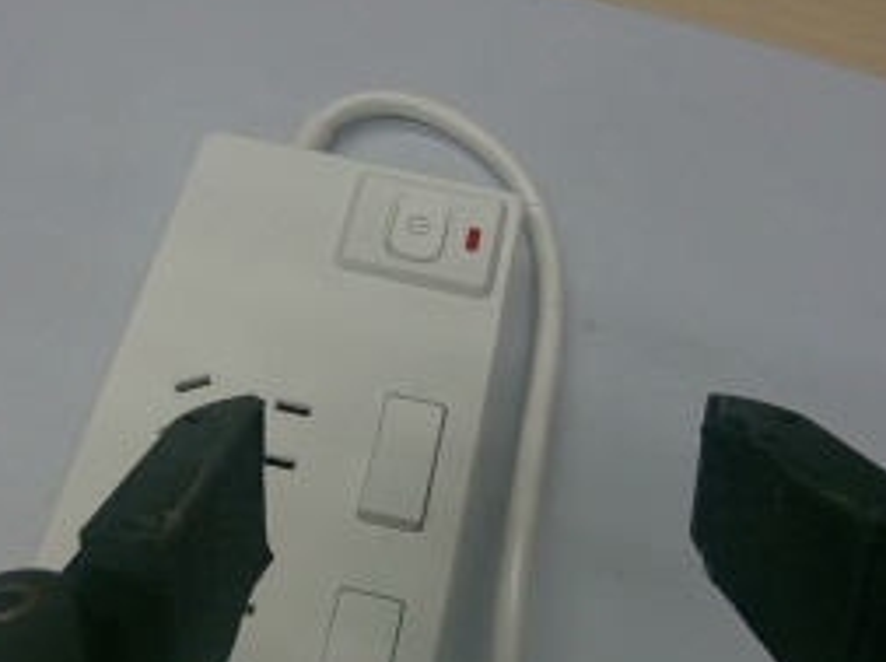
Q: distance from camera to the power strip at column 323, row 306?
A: 0.178 m
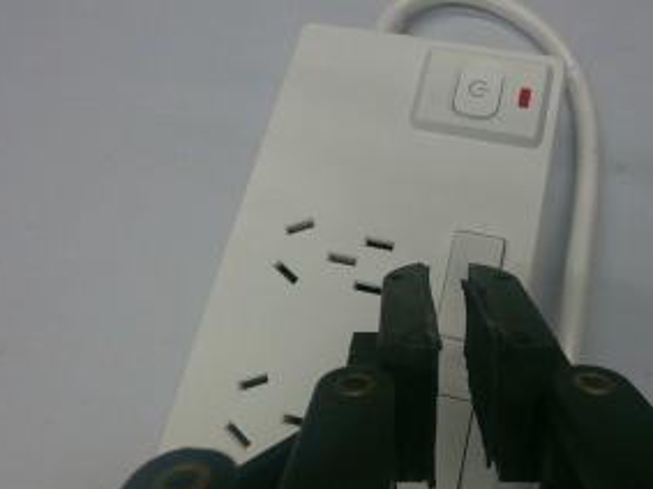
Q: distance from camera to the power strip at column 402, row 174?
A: 0.142 m
